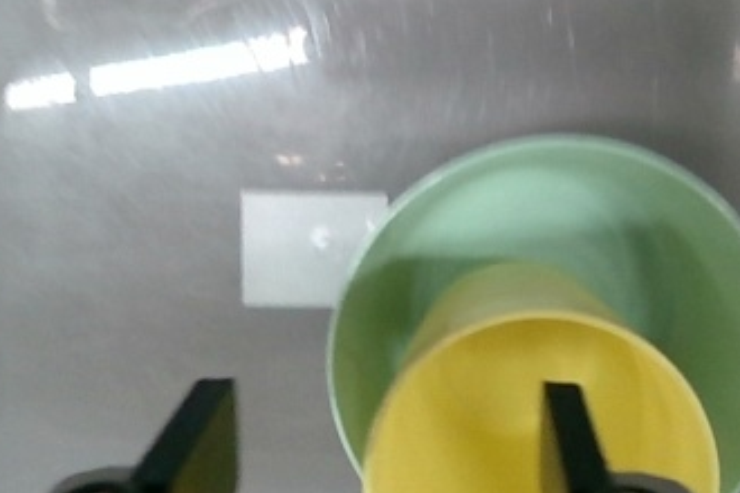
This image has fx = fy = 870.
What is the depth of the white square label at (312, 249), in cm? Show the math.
Physical size: about 3.7 cm
Edge pixels: (311, 307), (314, 191)
Size in the image = sqrt((314 - 311)^2 + (307 - 191)^2) = 116 px
Depth = focal length * physical size / size in the image = 870 * 3.7 / 116 = 27.8 cm
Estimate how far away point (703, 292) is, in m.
0.247
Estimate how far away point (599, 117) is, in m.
0.267
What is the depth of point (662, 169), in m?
0.229
